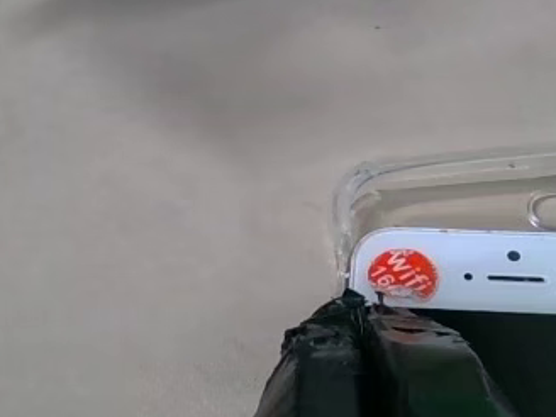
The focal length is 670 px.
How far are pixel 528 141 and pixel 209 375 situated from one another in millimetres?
72

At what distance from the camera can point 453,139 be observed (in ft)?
0.420

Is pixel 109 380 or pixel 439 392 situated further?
pixel 109 380

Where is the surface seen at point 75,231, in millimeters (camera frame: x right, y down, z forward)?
(-40, 5, 133)

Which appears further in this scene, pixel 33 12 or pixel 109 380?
pixel 33 12

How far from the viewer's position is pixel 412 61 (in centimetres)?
13.9

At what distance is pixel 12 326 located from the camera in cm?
12.4

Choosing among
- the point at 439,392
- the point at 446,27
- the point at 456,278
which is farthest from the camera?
the point at 446,27

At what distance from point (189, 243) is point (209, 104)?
3.3cm

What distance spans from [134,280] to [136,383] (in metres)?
0.020

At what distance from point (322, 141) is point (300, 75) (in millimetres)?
18

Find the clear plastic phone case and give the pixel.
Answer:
[504, 187]

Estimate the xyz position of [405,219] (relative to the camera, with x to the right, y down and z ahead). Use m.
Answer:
(0.023, 0.002, 0.121)

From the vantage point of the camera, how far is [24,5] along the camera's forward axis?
17.2 centimetres

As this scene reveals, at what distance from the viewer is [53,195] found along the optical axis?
13.9 cm

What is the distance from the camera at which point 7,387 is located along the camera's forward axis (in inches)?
4.63

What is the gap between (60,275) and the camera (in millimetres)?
128

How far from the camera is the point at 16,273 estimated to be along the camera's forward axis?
0.131 meters
